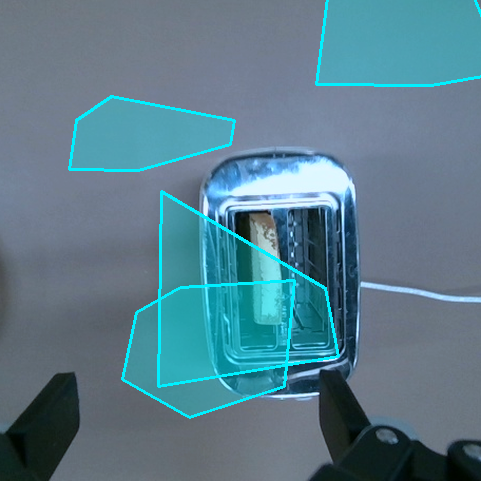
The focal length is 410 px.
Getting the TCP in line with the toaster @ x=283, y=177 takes 6.7 centimetres to the right and 8.2 centimetres up.
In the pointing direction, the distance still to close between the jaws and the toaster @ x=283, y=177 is 23.6 centimetres.
